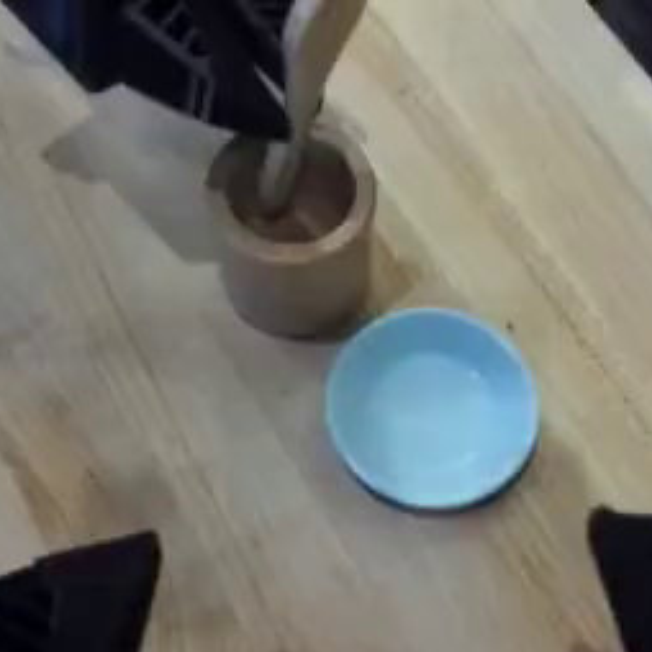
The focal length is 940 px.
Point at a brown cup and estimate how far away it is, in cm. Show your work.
Location: (296, 252)
Endpoints: (223, 242), (371, 228)
Apparent size = √((371 − 223)² + (242 − 228)²) = 149 px
True size ≈ 5.0 cm
Depth = focal length × true size / apparent size = 940 × 5.0 / 149 = 31.5 cm
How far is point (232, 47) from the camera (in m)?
0.281
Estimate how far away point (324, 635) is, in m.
0.329
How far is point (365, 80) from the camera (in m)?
0.405
